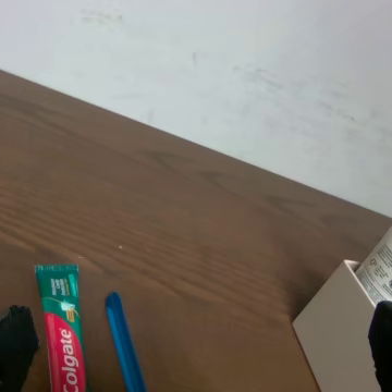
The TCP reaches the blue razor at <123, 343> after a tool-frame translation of 53 millimetres to the left, 142 millimetres down and 118 millimetres forward.
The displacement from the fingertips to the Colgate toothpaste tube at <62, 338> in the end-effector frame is 89 millimetres to the left, 118 millimetres down and 101 millimetres forward.
